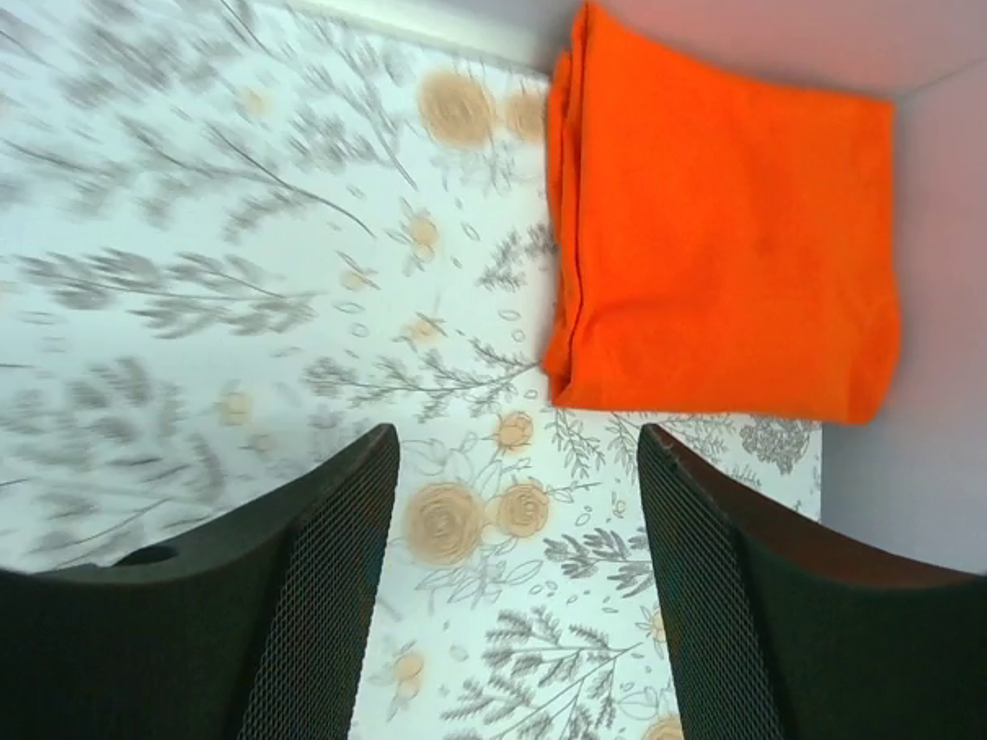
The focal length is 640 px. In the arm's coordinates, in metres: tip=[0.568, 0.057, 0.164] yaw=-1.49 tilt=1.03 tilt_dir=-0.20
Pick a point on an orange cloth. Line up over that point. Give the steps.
Orange cloth: at (720, 198)
Going straight down, the gripper lands at: (377, 427)
Gap right in the picture ≈ 0.176 m
Gap up in the picture ≈ 0.124 m
Picture right, in the arm's axes = (cos(yaw), sin(yaw)) = (cos(-1.49), sin(-1.49)) = (0.081, -0.997)
Picture up, in the arm's axes = (-sin(yaw), cos(yaw)) = (0.997, 0.081)
Move = gap right × picture right + gap up × picture up = 0.176 × (0.081, -0.997) + 0.124 × (0.997, 0.081) = (0.138, -0.165) m
New position = tip + move = (0.568, 0.057) + (0.138, -0.165) = (0.706, -0.108) m
Length of the move = √(0.138² + (-0.165)²) = 0.215 m
Already lined up (within 0.02 m)? 0.215 ≥ 0.02, so no
